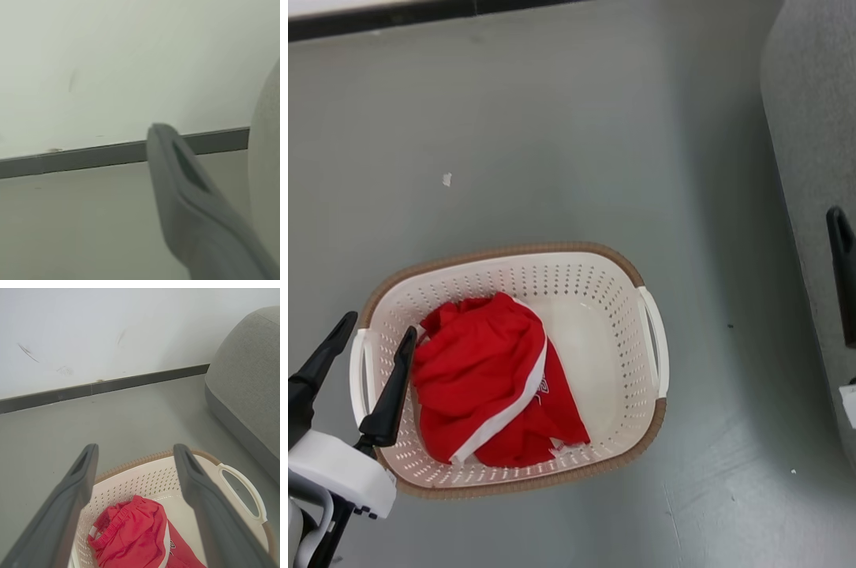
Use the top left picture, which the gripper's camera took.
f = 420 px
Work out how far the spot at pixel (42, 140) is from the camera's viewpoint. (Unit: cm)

70.9cm

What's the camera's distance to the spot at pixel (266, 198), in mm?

394mm

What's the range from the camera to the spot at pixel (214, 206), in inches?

3.5in

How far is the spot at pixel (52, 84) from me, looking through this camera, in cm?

63.6cm

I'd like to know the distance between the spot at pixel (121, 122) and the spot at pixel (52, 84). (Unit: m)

0.130m

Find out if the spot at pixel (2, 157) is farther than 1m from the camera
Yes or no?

No

